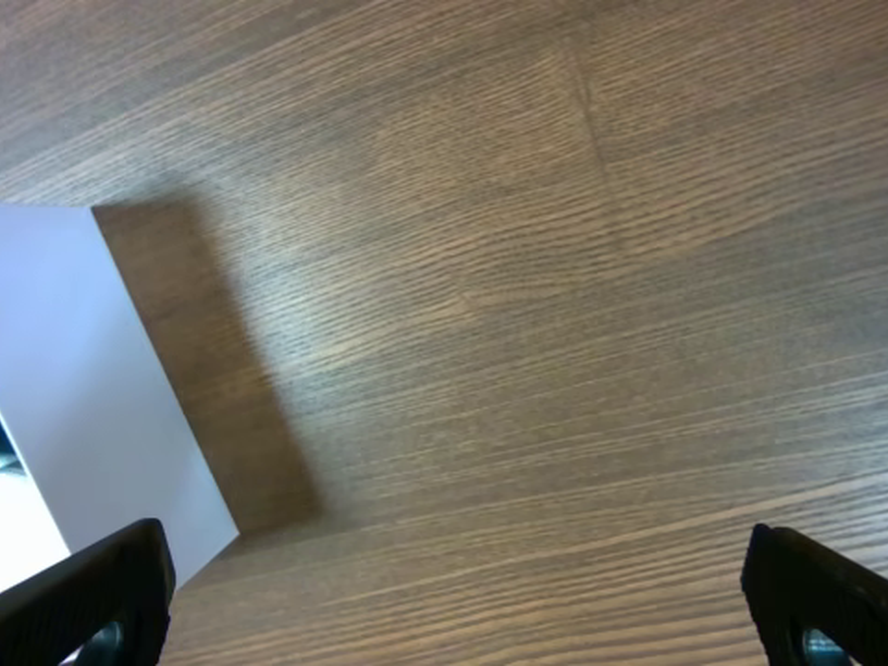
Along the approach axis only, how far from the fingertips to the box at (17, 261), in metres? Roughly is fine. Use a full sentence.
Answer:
Counting only the direction the gripper points, the box at (17, 261) is ahead of the jaw tips by 0.17 metres.
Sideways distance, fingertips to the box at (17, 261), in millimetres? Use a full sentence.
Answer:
Relative to the jaws, the side-to-side position of the box at (17, 261) is 196 millimetres to the left.
